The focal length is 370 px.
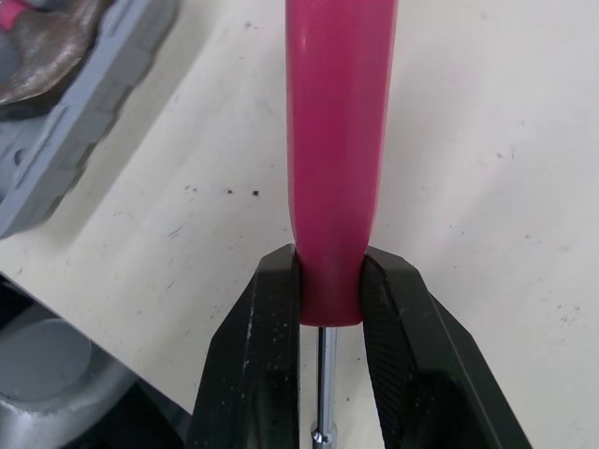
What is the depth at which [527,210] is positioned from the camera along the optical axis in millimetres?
121

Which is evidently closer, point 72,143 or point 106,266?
point 72,143

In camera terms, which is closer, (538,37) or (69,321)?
(538,37)

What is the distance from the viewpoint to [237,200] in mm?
135

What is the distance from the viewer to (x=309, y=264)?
8.7cm

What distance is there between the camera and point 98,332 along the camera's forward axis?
149mm

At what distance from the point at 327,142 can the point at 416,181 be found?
6.0 centimetres

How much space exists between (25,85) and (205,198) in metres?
0.070

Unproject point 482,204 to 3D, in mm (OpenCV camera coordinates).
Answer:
(61, -7, 123)

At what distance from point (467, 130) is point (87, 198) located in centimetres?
14.1

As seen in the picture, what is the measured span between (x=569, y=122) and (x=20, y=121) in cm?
18.9

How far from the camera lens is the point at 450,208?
125 millimetres

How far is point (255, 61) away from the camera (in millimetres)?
127

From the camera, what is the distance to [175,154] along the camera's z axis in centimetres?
13.5

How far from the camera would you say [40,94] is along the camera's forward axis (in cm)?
12.0

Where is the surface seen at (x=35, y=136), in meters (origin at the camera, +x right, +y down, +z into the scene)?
(-0.097, -0.033, 0.132)

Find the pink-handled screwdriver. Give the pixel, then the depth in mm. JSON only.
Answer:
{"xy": [343, 141], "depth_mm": 75}
